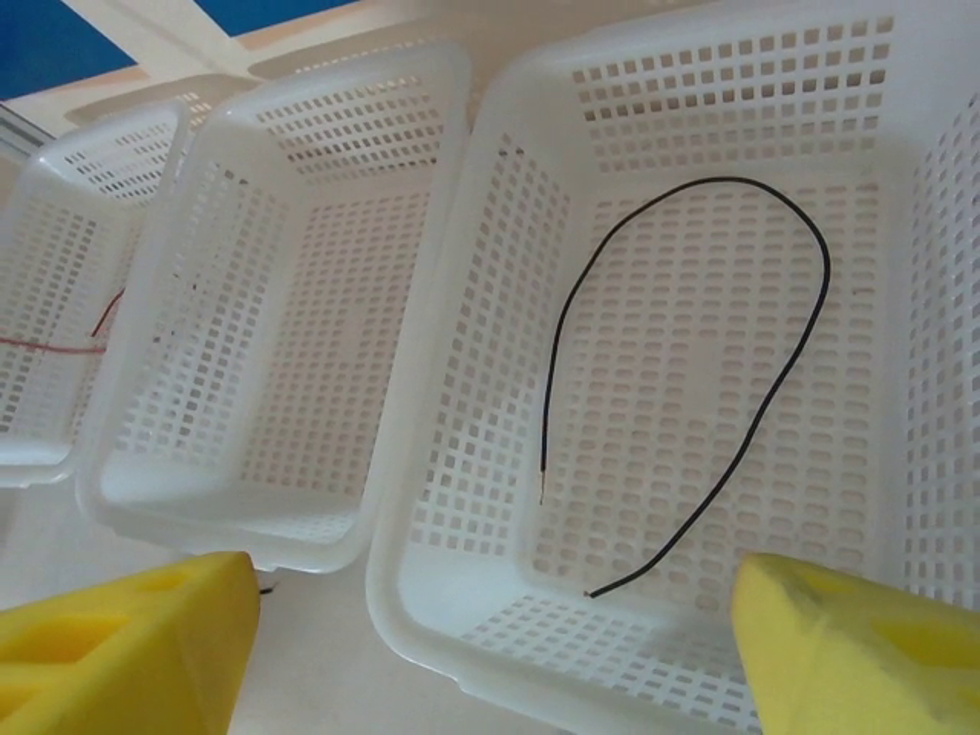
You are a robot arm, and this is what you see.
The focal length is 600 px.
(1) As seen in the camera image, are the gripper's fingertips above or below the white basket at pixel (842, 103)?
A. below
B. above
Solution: A. below
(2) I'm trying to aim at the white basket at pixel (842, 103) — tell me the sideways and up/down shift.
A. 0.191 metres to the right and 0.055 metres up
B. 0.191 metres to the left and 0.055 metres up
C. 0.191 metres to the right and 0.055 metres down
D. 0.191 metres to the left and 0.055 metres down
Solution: A. 0.191 metres to the right and 0.055 metres up
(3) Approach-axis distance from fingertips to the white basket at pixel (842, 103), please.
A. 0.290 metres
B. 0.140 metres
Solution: A. 0.290 metres
